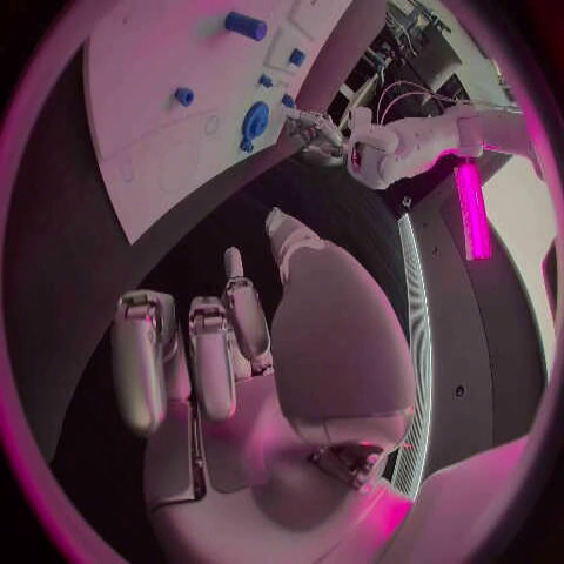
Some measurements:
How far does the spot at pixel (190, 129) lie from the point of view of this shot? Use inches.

5 in

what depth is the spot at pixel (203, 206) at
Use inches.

12 in

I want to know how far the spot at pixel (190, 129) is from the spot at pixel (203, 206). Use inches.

6 in

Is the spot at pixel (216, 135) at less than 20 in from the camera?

yes

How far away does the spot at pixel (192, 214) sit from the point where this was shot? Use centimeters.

27 cm

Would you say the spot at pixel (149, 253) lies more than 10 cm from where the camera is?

yes

